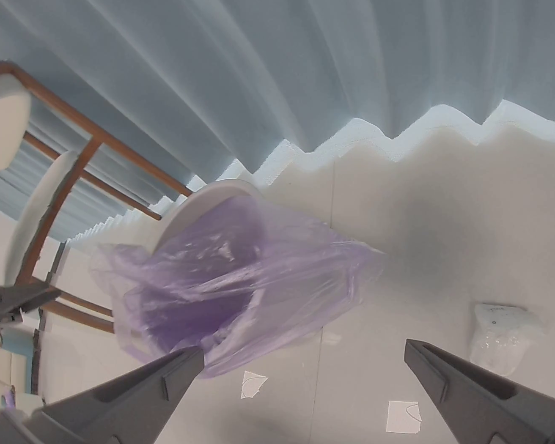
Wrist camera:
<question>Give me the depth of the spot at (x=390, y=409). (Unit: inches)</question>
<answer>Close to 9.1 in.</answer>
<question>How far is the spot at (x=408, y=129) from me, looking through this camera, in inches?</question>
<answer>Depth: 18.0 in.</answer>
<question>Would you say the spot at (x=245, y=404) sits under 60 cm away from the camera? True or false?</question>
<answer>true</answer>
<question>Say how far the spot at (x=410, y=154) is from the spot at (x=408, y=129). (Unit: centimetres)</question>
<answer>It comes to 8.5 cm.</answer>
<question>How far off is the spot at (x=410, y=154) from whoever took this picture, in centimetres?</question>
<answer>Roughly 42.5 cm from the viewpoint.</answer>
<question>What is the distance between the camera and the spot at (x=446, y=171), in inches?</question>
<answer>I'd estimate 14.3 in.</answer>
